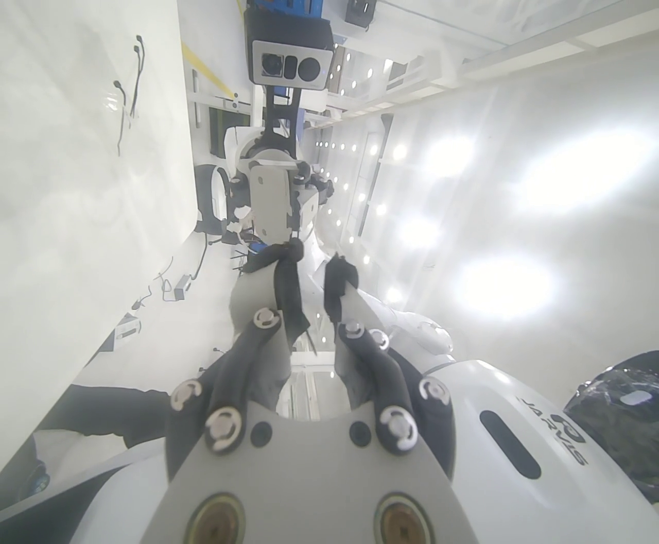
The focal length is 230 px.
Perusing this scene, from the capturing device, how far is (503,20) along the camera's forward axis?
13.646 ft

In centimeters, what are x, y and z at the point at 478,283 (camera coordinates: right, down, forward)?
(315.2, 26.2, 449.0)

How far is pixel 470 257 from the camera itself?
4591 mm

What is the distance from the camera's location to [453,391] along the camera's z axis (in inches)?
13.37

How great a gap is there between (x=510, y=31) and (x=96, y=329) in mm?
7006

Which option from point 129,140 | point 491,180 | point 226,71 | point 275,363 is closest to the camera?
point 275,363

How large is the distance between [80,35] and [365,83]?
7.661 meters

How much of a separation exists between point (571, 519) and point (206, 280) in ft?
11.274

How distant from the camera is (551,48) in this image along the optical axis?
3.629 meters

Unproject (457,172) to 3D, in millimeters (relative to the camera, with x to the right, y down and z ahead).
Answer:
(2979, -2071, 4866)

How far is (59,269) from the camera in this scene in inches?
8.61

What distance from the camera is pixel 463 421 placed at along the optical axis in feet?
0.984

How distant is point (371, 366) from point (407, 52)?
7301 millimetres

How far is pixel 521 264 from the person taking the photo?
13.093 ft

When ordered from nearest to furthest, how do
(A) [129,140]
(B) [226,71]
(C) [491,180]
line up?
(A) [129,140] → (B) [226,71] → (C) [491,180]

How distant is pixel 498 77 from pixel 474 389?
21.462 feet

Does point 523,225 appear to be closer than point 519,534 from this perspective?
No

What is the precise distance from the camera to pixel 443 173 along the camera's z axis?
507.4 centimetres

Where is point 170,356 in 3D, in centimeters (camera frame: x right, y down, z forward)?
(-141.2, 83.3, 221.0)

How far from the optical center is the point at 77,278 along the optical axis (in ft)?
0.791

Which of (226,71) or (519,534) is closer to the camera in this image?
(519,534)

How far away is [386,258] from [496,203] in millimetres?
2472

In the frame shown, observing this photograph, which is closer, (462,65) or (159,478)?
(159,478)
